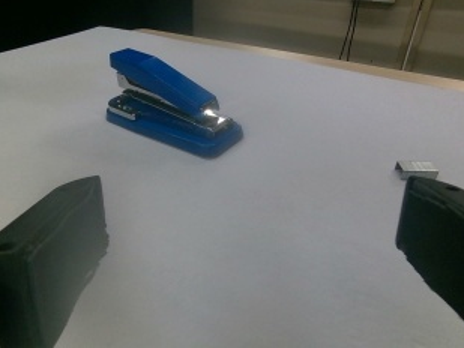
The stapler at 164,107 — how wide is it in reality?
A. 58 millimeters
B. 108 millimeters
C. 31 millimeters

A

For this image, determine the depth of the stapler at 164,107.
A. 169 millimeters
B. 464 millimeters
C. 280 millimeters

C

